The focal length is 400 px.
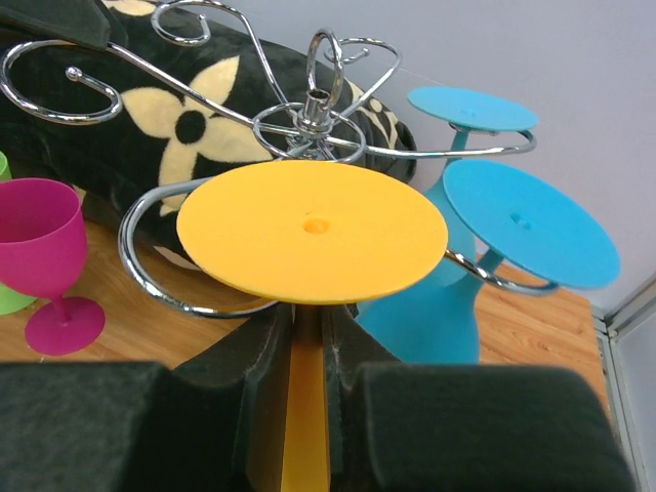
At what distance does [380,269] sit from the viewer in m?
0.097

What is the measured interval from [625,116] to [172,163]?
22.14 inches

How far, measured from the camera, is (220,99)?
0.402 metres

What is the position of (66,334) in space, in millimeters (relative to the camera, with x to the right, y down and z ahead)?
(-278, 98, 424)

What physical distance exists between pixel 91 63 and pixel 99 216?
0.183 meters

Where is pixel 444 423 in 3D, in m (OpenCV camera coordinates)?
(0.009, 0.014, 0.031)

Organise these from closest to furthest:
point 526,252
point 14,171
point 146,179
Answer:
point 526,252 → point 146,179 → point 14,171

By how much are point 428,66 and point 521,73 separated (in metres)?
0.123

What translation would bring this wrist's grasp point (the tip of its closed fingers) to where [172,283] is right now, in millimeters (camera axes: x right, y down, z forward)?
(-188, 32, 358)

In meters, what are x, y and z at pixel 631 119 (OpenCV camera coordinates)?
(0.399, -0.161, 0.513)

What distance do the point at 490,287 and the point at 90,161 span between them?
0.582 meters

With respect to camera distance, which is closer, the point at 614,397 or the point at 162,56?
the point at 162,56

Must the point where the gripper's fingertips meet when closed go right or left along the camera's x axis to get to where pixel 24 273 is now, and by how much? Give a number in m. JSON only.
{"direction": "left", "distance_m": 0.241}

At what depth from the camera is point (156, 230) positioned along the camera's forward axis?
1.315 ft

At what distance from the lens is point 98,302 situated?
0.463 metres

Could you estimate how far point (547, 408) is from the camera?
0.104 feet

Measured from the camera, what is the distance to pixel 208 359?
81mm

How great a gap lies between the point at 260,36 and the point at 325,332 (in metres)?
0.641

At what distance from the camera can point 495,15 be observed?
50.3 cm

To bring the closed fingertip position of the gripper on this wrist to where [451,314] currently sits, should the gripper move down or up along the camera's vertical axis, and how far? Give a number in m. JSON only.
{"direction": "down", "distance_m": 0.020}

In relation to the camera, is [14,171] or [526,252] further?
[14,171]

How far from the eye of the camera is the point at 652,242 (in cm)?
59.2

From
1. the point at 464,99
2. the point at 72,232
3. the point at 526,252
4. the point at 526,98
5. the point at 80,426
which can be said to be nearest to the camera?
the point at 80,426

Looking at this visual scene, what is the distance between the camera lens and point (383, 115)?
0.550m

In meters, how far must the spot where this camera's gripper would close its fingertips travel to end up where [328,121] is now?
0.097

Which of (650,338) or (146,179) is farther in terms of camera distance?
(650,338)

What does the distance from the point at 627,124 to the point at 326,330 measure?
602 millimetres
